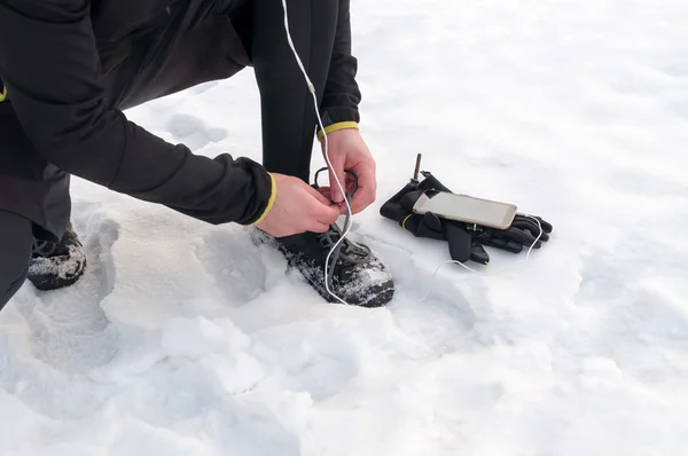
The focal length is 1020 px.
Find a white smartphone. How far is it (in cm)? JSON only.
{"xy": [467, 209], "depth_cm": 154.5}
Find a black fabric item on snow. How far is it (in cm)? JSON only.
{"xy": [458, 230], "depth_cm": 151.9}
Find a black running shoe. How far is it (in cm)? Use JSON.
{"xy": [345, 272], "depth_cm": 146.3}
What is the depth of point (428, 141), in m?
1.83
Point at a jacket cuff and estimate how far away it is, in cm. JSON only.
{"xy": [270, 201], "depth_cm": 129.4}
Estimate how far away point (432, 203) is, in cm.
156.1
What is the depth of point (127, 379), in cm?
131.6
